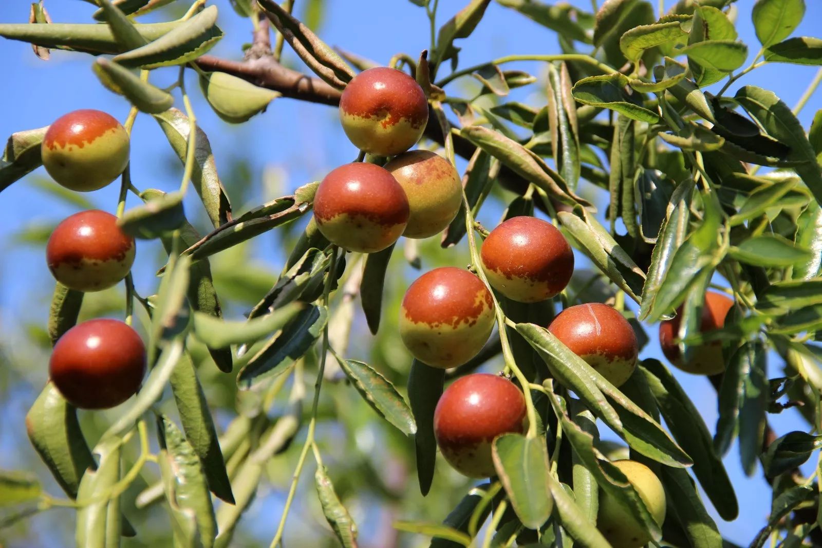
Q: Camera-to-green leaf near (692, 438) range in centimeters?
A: 37.2 centimeters
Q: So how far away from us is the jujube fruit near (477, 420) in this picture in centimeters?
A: 31.6 centimeters
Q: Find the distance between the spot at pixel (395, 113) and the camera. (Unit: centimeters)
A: 35.5 centimeters
